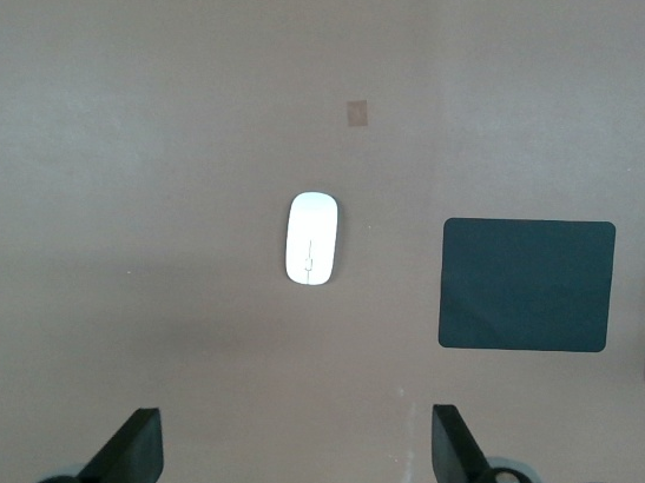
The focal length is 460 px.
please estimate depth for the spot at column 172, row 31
~0.545 m
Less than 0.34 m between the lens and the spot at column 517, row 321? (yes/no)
No
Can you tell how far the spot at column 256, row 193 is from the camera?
~0.562 m
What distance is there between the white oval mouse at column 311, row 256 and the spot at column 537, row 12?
~0.387 m
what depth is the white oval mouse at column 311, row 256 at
~0.556 m
